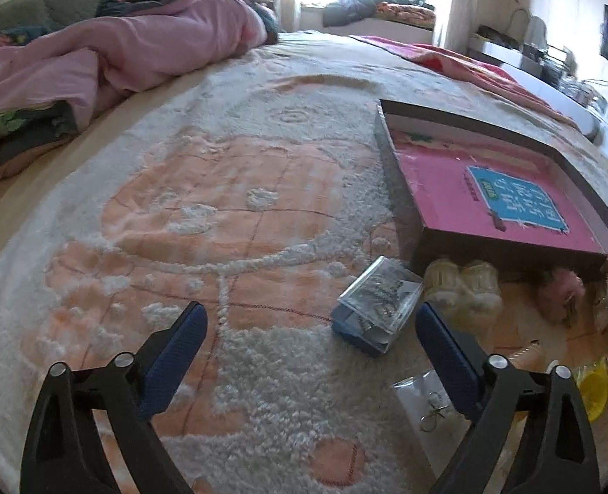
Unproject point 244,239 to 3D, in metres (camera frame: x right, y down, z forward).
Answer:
(-0.038, -0.005, 0.170)

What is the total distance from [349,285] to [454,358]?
80 millimetres

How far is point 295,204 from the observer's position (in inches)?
7.73

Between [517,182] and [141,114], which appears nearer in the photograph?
[517,182]

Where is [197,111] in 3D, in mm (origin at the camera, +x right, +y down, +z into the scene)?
(-155, -193, 330)

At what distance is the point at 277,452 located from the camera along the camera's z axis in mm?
88

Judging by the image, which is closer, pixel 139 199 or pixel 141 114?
pixel 139 199

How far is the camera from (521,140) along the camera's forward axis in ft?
0.866

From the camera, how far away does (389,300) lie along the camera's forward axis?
0.119m

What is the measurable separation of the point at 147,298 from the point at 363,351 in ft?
0.399

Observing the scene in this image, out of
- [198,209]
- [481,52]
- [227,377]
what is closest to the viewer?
[227,377]

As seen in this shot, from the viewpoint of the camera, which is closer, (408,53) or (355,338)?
(355,338)

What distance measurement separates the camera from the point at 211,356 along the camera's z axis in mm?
117

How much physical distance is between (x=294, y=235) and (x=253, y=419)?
11.4 centimetres

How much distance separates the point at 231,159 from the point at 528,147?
0.401m

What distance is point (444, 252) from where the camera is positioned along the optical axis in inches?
5.12

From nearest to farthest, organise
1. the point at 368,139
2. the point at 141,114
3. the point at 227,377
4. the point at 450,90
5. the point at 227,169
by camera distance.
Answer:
the point at 227,377
the point at 227,169
the point at 368,139
the point at 141,114
the point at 450,90

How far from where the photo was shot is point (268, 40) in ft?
2.821

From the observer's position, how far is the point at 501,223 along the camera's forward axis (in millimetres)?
185

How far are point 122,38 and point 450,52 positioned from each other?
1.714m

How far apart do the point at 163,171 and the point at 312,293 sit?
19.0 cm

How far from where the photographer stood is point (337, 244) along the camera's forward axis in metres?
0.171

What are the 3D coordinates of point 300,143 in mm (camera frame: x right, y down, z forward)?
(-4, -109, 270)
